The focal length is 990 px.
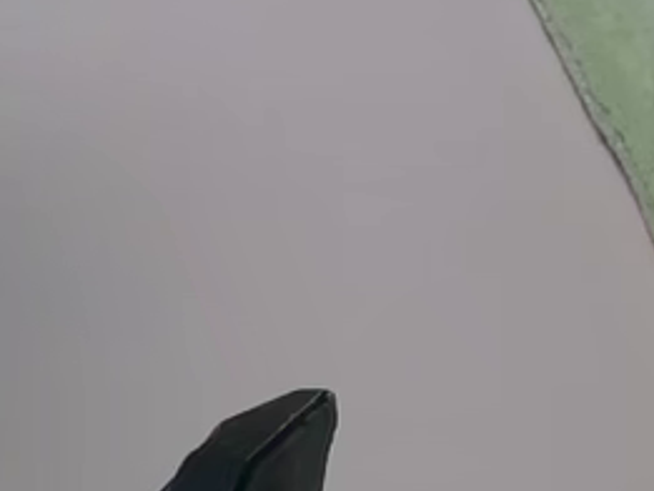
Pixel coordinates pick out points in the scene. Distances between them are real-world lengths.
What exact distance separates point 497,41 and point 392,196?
0.08 meters

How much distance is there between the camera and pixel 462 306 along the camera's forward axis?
0.689 ft

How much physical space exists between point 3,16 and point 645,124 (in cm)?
20.3

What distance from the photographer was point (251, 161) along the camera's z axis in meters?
0.26

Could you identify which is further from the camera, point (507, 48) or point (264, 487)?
point (507, 48)

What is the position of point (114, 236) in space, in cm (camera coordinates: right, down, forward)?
(-4.8, -0.1, 24.1)

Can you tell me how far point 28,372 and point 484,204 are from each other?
10.7 centimetres

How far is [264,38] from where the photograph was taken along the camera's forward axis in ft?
1.01

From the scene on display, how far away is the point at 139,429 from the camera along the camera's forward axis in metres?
0.19

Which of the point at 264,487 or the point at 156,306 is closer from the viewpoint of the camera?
the point at 264,487

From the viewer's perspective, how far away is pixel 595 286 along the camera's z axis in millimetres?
210

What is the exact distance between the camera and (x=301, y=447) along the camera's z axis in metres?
0.11

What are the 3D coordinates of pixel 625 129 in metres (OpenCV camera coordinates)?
(0.074, -0.029, 0.241)

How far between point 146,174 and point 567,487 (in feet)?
0.45

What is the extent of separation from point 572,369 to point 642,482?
0.03 meters

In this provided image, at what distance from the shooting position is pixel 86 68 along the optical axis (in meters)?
0.30

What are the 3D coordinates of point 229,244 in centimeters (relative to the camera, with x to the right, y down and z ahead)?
(-2.2, 0.0, 23.4)

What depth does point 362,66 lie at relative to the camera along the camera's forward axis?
0.29 metres

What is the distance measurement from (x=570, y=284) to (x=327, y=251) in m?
0.06

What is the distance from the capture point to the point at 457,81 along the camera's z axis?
0.28 m
